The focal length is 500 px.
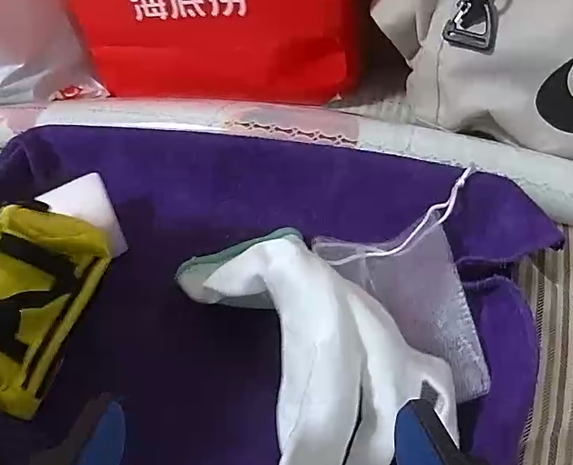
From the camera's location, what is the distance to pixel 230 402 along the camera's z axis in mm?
215

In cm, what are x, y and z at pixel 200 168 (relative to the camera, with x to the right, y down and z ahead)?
(-5.3, -4.0, 30.6)

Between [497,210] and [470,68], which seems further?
[470,68]

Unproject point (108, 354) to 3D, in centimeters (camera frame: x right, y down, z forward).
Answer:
(-9.1, 6.2, 23.9)

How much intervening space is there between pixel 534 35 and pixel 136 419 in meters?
0.297

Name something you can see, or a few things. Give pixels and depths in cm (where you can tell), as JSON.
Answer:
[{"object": "mesh bag", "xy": [421, 277]}, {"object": "glove", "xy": [331, 359], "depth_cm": 16.6}]

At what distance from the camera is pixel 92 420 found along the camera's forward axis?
0.091 m

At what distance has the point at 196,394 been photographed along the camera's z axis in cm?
22.0

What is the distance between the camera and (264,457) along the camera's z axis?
19.5 centimetres

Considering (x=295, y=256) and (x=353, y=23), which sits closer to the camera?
(x=295, y=256)

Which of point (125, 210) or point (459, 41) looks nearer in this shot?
point (459, 41)

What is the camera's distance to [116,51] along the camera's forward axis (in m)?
0.388

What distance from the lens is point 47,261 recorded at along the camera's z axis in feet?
0.768

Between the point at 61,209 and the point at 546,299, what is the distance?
279 millimetres

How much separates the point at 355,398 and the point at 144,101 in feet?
0.869

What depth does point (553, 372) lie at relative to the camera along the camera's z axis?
21.5 cm

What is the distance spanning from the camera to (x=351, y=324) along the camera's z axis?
0.172m

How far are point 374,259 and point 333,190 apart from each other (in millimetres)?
47
